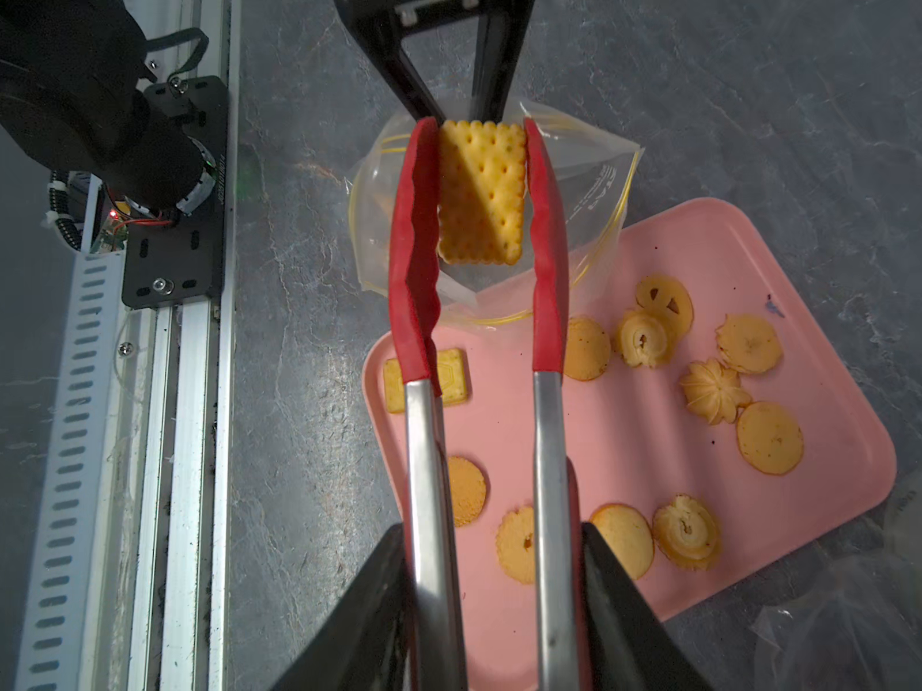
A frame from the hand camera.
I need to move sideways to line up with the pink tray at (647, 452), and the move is 10.1 cm right.
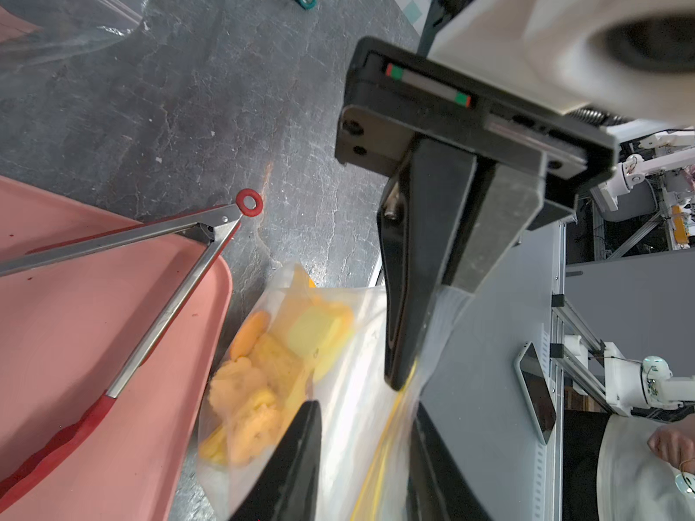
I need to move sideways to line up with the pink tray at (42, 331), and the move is 19.9 cm left.
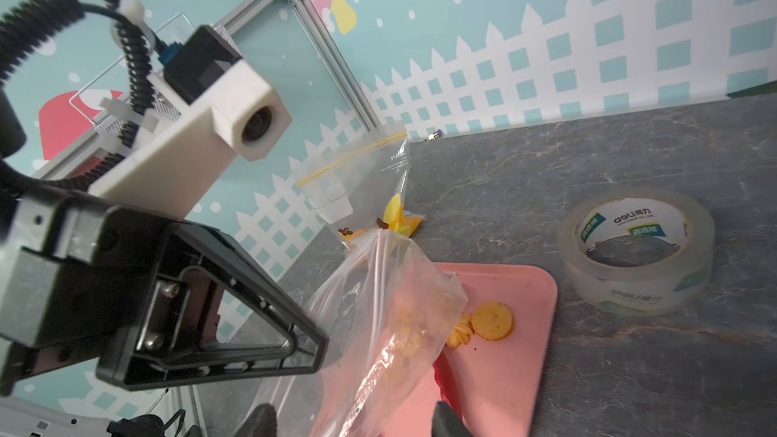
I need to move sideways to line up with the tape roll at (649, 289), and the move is 23.0 cm right.
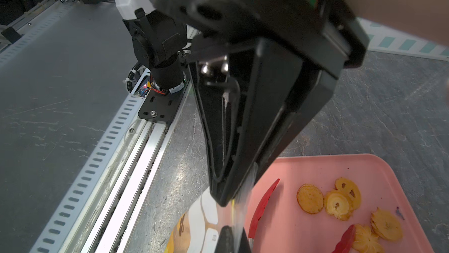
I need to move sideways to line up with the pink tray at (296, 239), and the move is 9.1 cm right.
